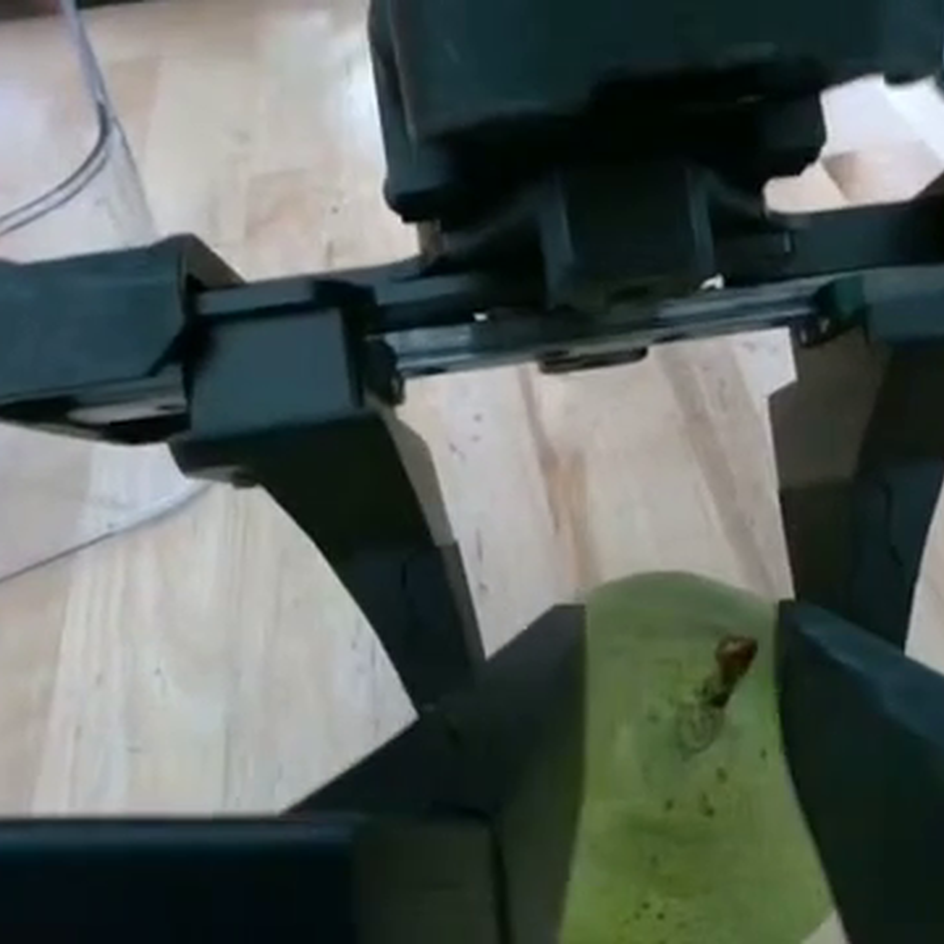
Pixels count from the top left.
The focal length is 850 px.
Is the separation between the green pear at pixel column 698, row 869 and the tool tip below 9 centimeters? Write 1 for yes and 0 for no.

1

